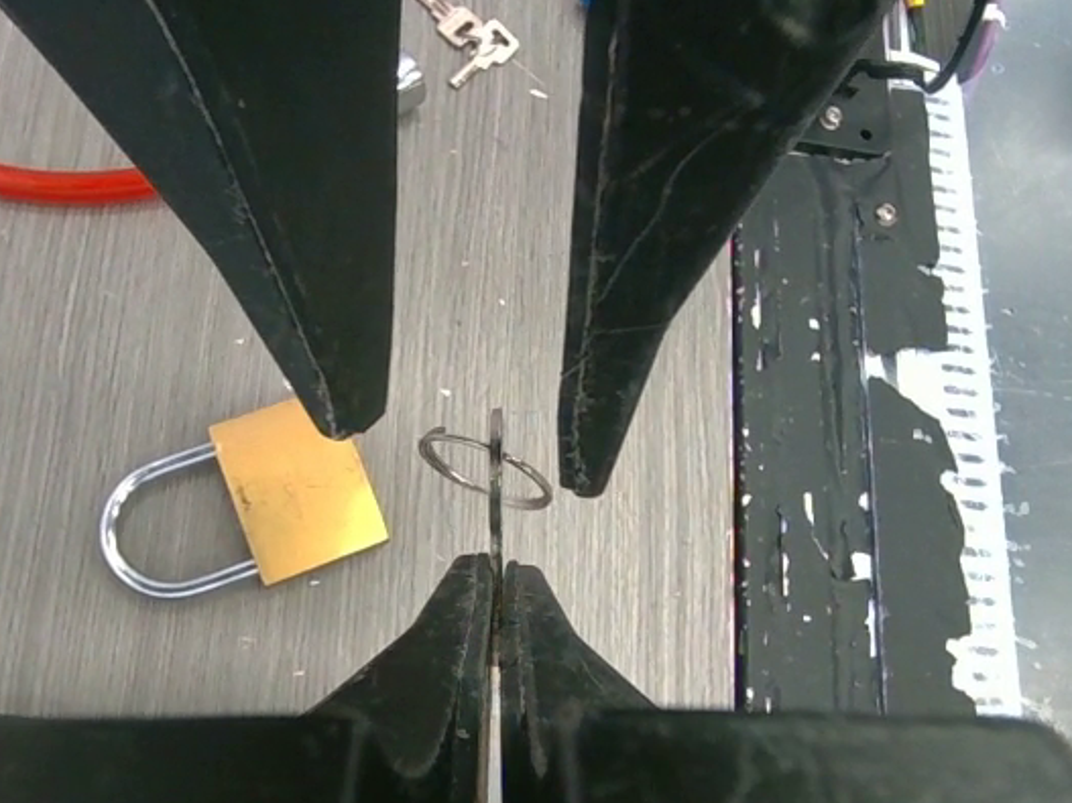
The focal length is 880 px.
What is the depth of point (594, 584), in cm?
36.1
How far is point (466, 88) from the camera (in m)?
0.411
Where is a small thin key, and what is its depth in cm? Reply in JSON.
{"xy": [460, 29], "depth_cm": 41.6}
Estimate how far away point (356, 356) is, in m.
0.115
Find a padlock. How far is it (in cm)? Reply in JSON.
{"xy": [293, 472], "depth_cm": 33.4}
